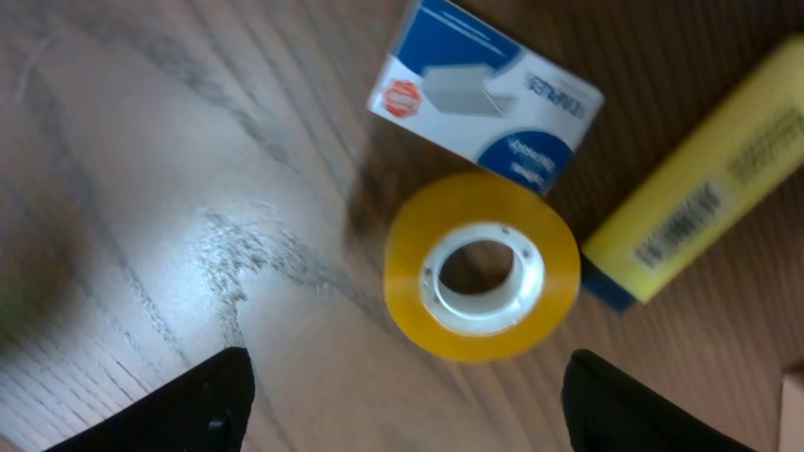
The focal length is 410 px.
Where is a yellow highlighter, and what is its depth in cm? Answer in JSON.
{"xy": [738, 156], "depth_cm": 10.6}
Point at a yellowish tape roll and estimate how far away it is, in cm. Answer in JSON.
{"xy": [481, 327], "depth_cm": 11.9}
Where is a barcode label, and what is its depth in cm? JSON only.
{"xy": [694, 215], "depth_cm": 11.1}
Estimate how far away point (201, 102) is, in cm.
11.3
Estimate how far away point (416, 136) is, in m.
0.12
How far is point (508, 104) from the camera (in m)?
0.10
